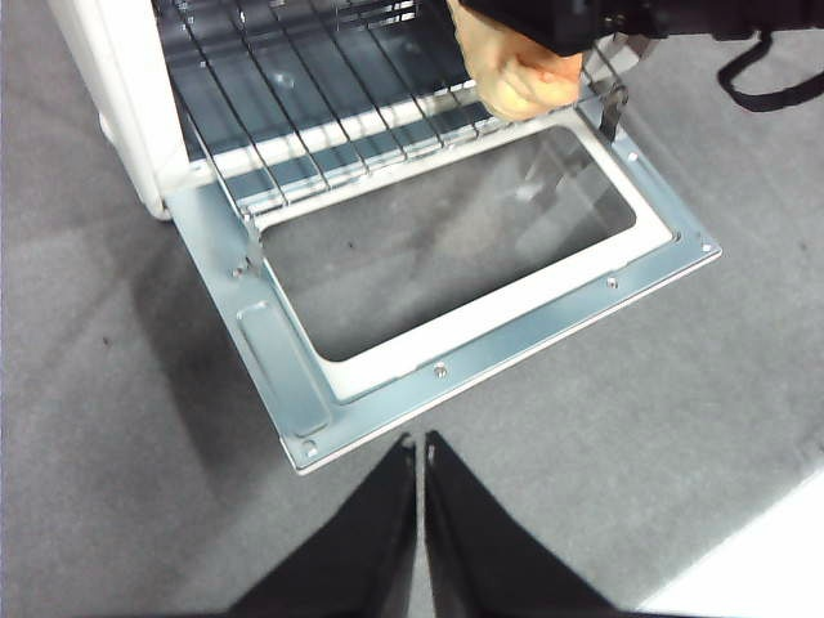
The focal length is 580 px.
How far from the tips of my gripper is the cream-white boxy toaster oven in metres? 0.25
